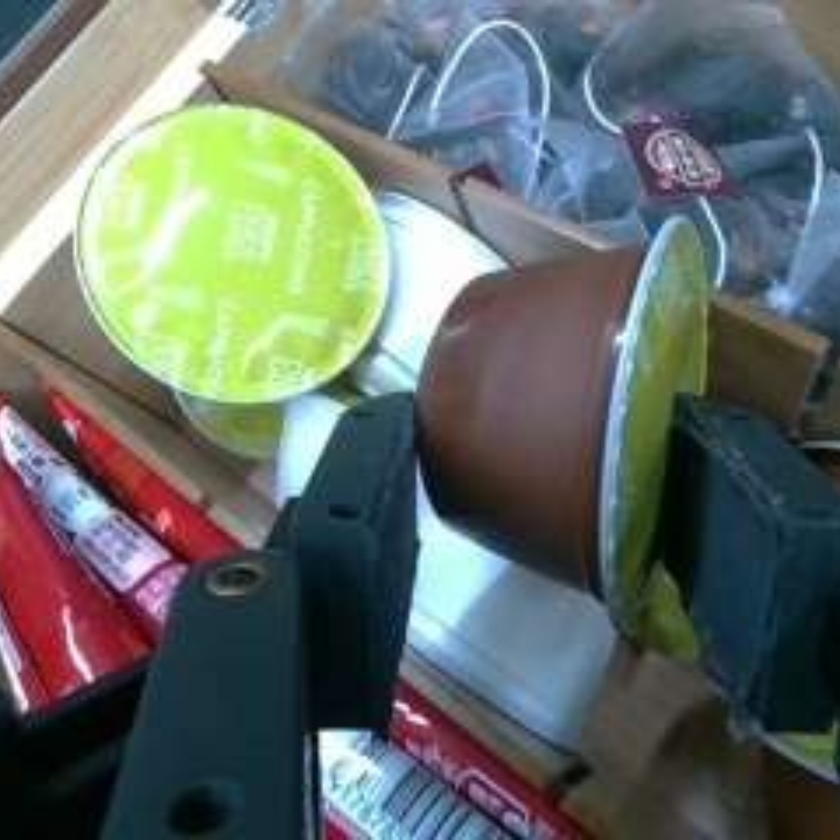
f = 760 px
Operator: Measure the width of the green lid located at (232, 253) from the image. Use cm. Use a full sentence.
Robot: The span of the green lid located at (232, 253) from edge to edge is 5.2 cm.
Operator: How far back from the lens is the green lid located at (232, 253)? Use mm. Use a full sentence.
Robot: The distance from the camera to the green lid located at (232, 253) is 130 mm.
